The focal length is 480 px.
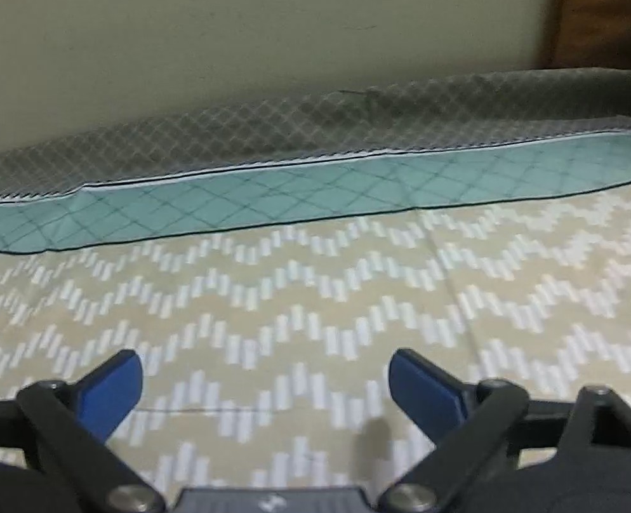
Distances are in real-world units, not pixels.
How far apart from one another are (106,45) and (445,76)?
293 mm

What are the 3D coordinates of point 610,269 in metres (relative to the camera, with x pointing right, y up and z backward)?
(0.152, -0.007, -0.208)

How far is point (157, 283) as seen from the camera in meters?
0.23

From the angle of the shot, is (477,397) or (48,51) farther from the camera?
(48,51)

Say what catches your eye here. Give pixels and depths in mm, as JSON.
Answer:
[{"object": "bed", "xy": [324, 280], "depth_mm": 220}]

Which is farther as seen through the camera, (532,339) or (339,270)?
(339,270)

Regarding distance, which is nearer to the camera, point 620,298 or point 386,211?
point 620,298

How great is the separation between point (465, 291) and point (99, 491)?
7.07 inches

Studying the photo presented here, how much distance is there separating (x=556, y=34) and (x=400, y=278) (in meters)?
0.30

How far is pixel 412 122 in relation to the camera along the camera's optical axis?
34.0cm

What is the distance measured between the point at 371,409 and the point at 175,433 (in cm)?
7.2

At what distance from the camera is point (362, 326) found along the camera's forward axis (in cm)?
19.6

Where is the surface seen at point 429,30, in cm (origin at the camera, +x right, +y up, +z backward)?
(9.8, 18.6, -35.3)

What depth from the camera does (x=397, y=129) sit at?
0.34 metres

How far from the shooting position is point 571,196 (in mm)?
261

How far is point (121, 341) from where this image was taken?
19.5cm

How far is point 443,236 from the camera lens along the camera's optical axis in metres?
0.24

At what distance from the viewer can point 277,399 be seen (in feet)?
0.56
